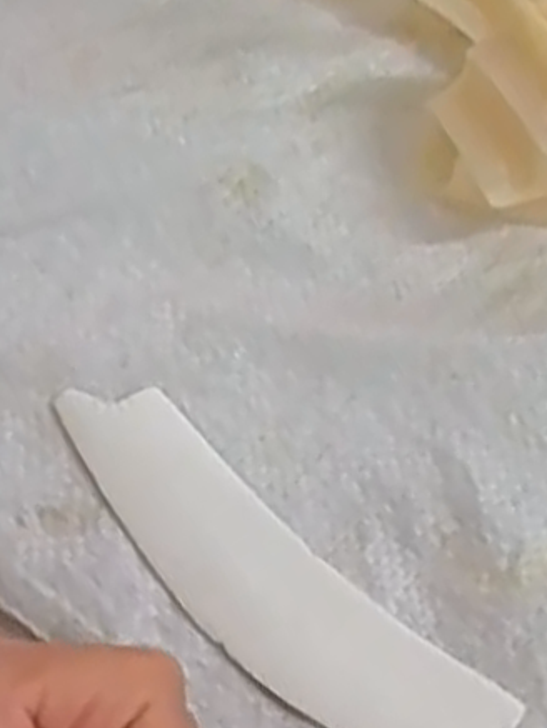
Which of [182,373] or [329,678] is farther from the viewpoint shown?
[182,373]

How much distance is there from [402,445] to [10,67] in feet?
0.559

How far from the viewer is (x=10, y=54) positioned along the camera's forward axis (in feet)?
1.216

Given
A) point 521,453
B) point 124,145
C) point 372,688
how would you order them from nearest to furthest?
point 372,688, point 521,453, point 124,145

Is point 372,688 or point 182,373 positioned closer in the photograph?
point 372,688

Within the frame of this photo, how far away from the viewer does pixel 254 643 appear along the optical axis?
0.296 meters

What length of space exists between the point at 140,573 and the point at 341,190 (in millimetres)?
134

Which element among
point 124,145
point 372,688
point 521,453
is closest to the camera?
point 372,688

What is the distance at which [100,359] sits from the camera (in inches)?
13.05

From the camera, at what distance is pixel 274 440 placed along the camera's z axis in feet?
1.062

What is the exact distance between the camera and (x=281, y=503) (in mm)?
316

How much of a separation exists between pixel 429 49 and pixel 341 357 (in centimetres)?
12.1

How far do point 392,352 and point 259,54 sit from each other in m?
0.112

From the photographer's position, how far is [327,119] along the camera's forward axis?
0.370 m

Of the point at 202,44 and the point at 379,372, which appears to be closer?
the point at 379,372

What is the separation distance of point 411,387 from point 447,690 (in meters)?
0.085

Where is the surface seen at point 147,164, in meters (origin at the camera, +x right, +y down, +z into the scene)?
(-0.038, -0.060, 0.354)

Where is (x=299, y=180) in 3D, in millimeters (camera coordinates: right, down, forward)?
(8, -56, 360)

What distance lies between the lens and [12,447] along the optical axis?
319 mm

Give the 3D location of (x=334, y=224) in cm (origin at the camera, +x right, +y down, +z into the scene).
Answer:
(1.8, -4.2, 35.6)

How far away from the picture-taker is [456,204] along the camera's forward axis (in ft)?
1.184

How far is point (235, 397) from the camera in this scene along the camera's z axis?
1.079 ft

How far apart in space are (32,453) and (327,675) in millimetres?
99
